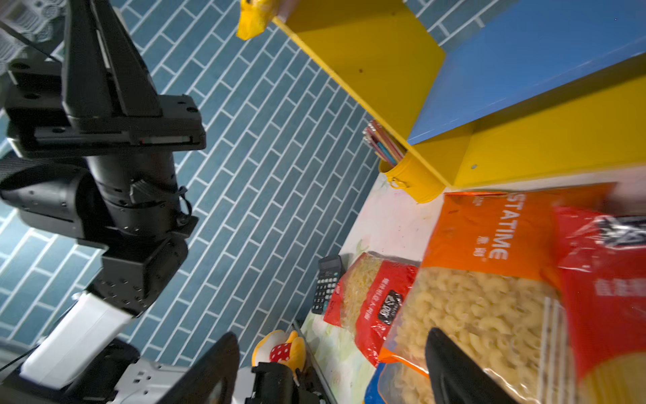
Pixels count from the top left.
**If the orange bag seen at [494, 234] gets towed away from the middle of the image, which side goes last, left or right?
a) right b) left**
b) left

**If someone wants to set a spoon beside the yellow pencil cup seen at [409, 177] on the same side as the gripper, which side, left or right, in the camera's view should they use?
a) right b) left**
b) left

**Measuring distance in pixels from the image's bottom edge, which of the red spaghetti pack seen at [368, 296] or the yellow pencil cup seen at [409, 177] is farther?
a) the yellow pencil cup b) the red spaghetti pack**
a) the yellow pencil cup

**If this photo were mirrored horizontally, on which side of the gripper would the yellow pencil cup seen at [409, 177] appear, right or left?
a) left b) right**
a) left

**Scanning this photo from bottom to top, which of the yellow pencil cup seen at [409, 177] or the red spaghetti pack seen at [368, 296] do you reach last?
a) the yellow pencil cup b) the red spaghetti pack**
a) the yellow pencil cup

**Scanning the gripper left-to-right across the camera view, does it line up with the red spaghetti pack seen at [368, 296] after or before crossing where it is now?
a) after b) before**
a) after

